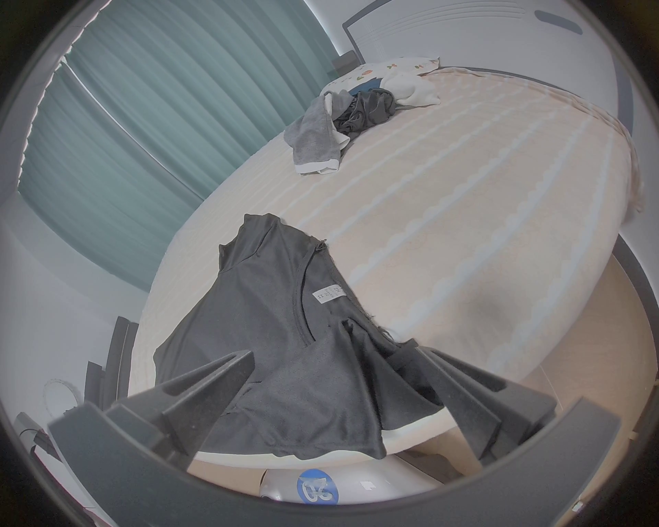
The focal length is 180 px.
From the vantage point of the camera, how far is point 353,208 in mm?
262

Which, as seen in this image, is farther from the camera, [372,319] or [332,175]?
[332,175]

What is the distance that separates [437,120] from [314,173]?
12.01 inches

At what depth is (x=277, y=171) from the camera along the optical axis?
0.53m

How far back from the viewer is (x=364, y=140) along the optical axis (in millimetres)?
367

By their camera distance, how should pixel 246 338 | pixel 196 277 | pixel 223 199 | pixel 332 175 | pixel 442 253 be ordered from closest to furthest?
pixel 442 253 → pixel 246 338 → pixel 332 175 → pixel 196 277 → pixel 223 199

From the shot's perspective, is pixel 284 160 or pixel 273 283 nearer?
pixel 273 283

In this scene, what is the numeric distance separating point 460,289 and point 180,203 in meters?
1.99

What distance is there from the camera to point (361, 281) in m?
0.20

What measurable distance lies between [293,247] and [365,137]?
0.34m

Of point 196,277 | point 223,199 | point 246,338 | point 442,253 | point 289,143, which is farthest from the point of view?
point 223,199

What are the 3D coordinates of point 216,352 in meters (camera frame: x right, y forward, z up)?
(-0.186, 0.244, -0.146)

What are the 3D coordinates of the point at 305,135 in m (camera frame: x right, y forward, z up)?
(-0.052, 0.346, 0.289)

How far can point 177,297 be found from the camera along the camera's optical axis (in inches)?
18.38

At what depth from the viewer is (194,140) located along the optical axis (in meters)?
1.03

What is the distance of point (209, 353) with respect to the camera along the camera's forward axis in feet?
0.82

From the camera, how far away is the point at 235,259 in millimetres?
351

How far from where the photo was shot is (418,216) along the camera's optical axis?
198 mm

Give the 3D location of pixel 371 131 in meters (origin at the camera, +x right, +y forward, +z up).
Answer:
(0.106, 0.377, 0.331)

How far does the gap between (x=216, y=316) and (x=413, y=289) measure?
0.33 meters

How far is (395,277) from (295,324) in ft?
0.41

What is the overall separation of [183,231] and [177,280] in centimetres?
68.1

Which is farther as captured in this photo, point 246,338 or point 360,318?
point 246,338
